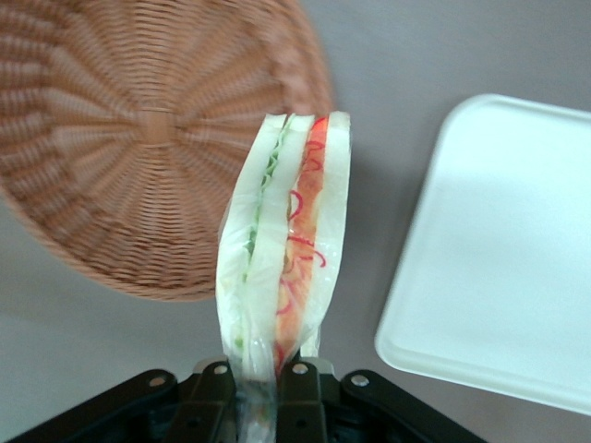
Please tell me the depth of the sandwich seen at (282, 277) as seen from the camera.

0.13 m

Please tell me the depth of pixel (190, 210) as seen from the camera.

0.33 m

Can you tell if pixel (386, 283) is more than 0.8 m away from the camera?

no

If you measured from the camera, how much farther would pixel (150, 308) be than pixel (27, 116)?

0.08 m

Between pixel (372, 225) and pixel (355, 47), which is at greater depth?

pixel (372, 225)

I need the actual distance from the sandwich seen at (282, 277) to pixel (409, 378), not the on-screen one.

0.31 m

Looking at this photo, what's the depth of pixel (409, 378)?

0.38 m

